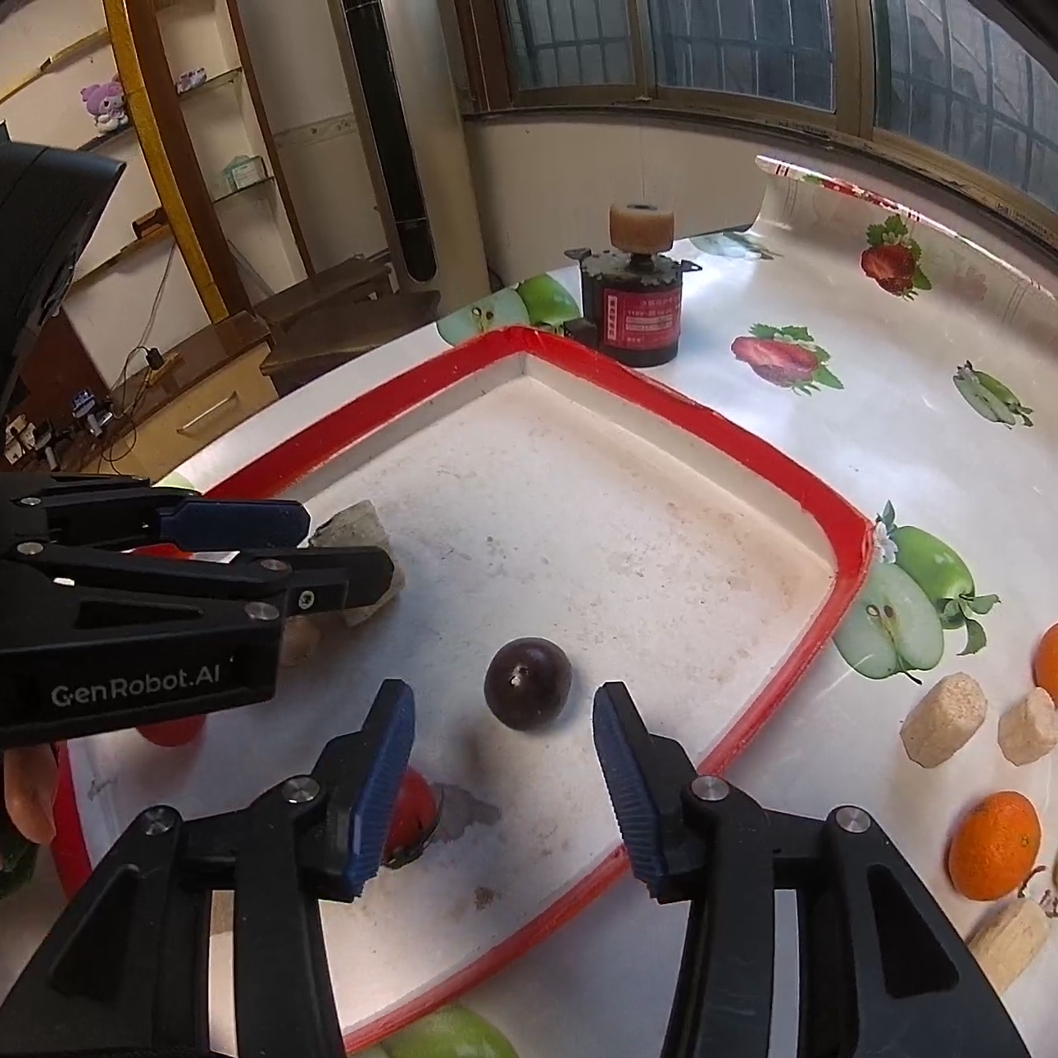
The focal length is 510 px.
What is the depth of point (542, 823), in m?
0.132
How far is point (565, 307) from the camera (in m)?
0.292
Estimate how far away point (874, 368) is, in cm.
24.7
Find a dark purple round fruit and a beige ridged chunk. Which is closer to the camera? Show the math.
Dark purple round fruit: pixel (529, 683), depth ≈ 13.6 cm
Beige ridged chunk: pixel (356, 525), depth ≈ 16.5 cm
Comparison: 13.6 < 16.5
Closer: dark purple round fruit
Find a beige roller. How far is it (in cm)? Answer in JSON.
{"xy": [642, 229], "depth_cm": 20.2}
